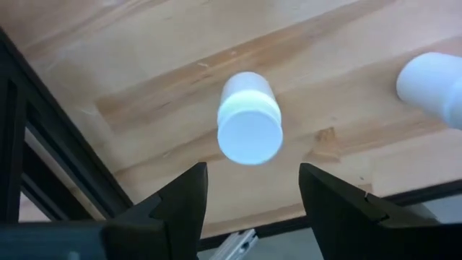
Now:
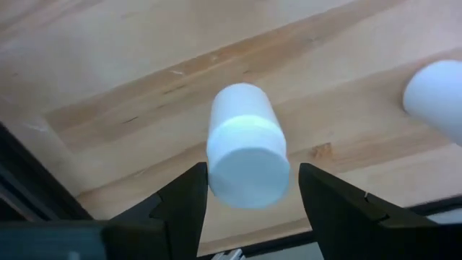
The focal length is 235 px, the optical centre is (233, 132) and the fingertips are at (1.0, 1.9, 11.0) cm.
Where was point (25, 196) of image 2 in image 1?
[77, 170]
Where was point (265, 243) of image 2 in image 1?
[278, 224]
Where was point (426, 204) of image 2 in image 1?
[428, 188]
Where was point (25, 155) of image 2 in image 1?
[78, 135]
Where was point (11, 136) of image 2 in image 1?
[68, 119]
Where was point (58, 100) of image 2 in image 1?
[107, 88]
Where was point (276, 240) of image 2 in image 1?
[287, 220]
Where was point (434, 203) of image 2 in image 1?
[435, 187]
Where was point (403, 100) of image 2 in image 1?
[397, 88]
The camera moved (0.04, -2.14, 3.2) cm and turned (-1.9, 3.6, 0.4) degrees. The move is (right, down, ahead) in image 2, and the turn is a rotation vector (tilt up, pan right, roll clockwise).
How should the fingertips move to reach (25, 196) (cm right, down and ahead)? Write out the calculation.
In image 1: (77, 170)
Lens distortion: small
Without the rotation = (77, 170) rotated by (1.9, -3.6, -0.4) degrees = (56, 165)
Shift in x = 56 − 25 = 31 px
Pixels from centre = 56 − 233 = -177 px
Depth = (focal length × move right − pixels from centre × move ahead) / shift = (235 × 0.04 − (-177) × 3.2) / 31 = (9.4 − (-566.4)) / 31 = 575.8 / 31 = 18.6 cm
Right of the camera ≈ -16.7 cm
Down from the camera ≈ 5.1 cm
Offset = (right, down, depth) − fingertips = (-16.7, 5.1, 18.6) − (1.0, 1.9, 11.0) = (-17.7, 3.2, 7.6) cm
Would the fingertips close on that exact spot? no
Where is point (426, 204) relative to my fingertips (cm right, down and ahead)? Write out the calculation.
In image 1: (428, 188)
Lens distortion: small
Without the rotation = (428, 188) rotated by (1.9, -3.6, -0.4) degrees = (403, 176)
Shift in y = 176 − 204 = -28 px
Pixels from centre = 176 − 132 = 44 px
Depth = (focal length × move down − pixels from centre × move ahead) / shift = (235 × (-2.14) − 44 × 3.2) / (-28) = (-502.9 − 140.8) / (-28) = -643.7 / (-28) = 23.0 cm
Right of the camera ≈ 19.3 cm
Down from the camera ≈ 7.2 cm
Offset = (right, down, depth) − fingertips = (19.3, 7.2, 23.0) − (1.0, 1.9, 11.0) = (18.3, 5.3, 12.0) cm
Would the fingertips close on that exact spot? no
